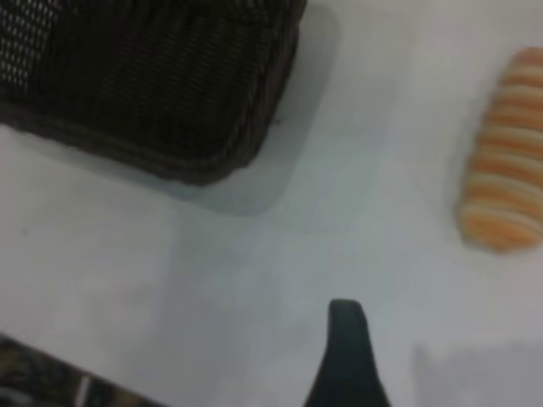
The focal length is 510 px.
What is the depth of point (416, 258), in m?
0.382
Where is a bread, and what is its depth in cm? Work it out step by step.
Position in the image: (501, 208)
Opposite edges: (500, 81), (500, 251)
Span in the image = 251 - 81 = 170 px
Physical span ≈ 12.0 cm
Depth = focal length × physical span / span in the image = 510 × 12.0 / 170 = 36.0 cm
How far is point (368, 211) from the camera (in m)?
0.403
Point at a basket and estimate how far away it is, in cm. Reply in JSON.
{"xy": [161, 86], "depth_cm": 46.5}
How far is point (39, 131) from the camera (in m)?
0.398
